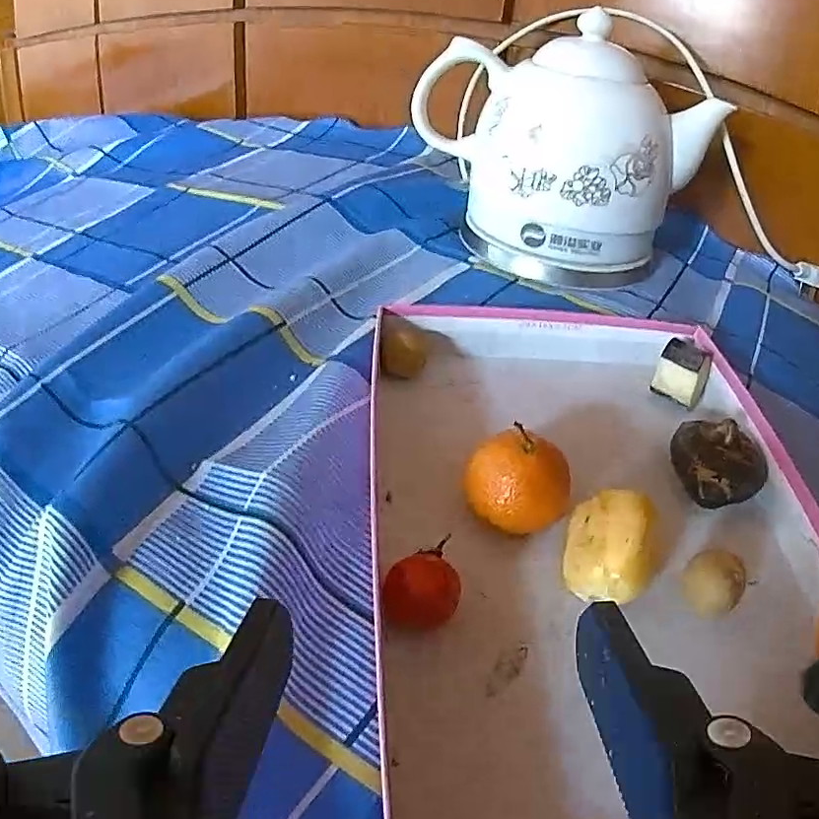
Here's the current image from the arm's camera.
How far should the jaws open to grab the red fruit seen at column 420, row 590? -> ~2.7 cm
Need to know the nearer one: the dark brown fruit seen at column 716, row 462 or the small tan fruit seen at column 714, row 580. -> The small tan fruit
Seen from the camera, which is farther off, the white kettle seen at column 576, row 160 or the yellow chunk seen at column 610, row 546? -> The white kettle
